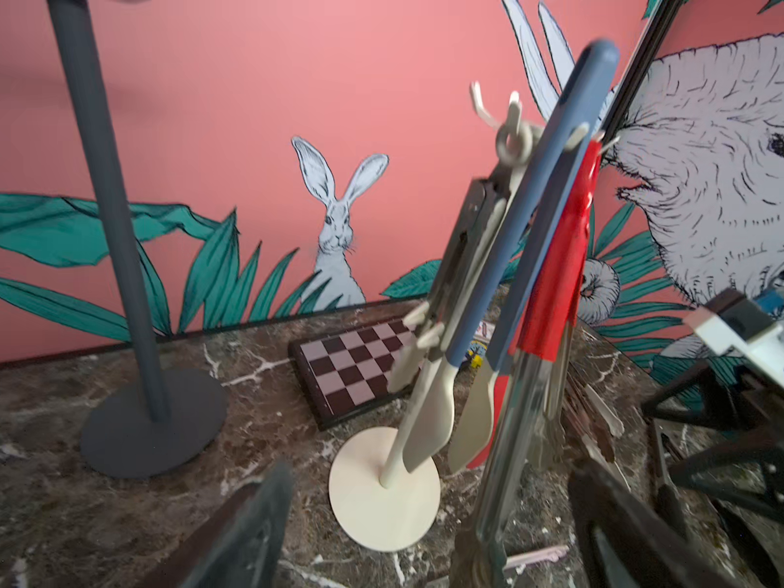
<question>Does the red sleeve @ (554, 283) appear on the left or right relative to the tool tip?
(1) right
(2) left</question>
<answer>(1)</answer>
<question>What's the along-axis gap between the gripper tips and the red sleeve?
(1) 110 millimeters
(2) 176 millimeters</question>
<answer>(1)</answer>
